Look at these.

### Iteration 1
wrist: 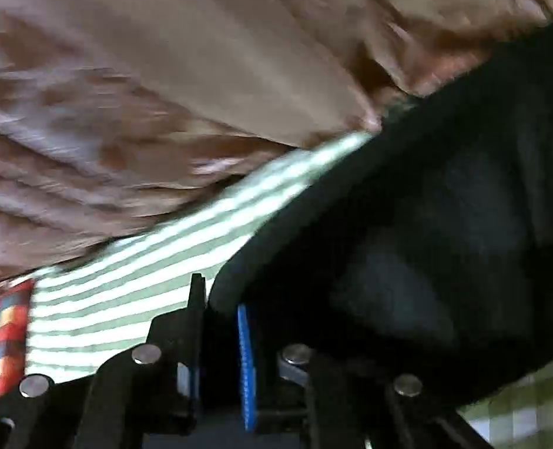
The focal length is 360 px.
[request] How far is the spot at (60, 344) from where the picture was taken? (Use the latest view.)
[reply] 42.6cm
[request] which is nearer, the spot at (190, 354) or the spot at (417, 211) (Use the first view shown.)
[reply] The spot at (190, 354)

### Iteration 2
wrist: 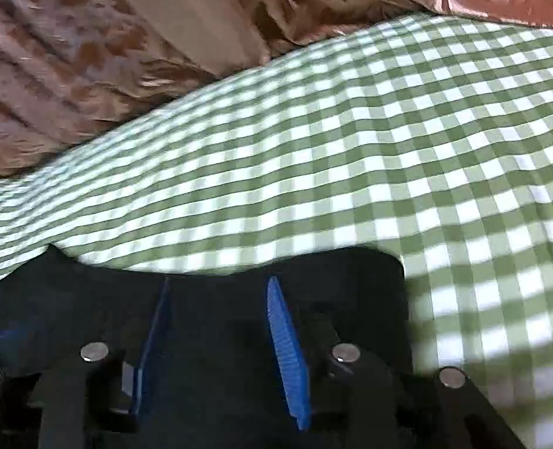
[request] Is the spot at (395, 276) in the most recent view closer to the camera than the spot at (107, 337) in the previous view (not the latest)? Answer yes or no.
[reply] Yes
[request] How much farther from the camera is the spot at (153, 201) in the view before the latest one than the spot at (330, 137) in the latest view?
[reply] 6.6cm
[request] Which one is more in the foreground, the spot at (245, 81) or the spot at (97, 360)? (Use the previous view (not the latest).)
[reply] The spot at (245, 81)
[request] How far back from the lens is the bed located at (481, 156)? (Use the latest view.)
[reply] 22.9cm
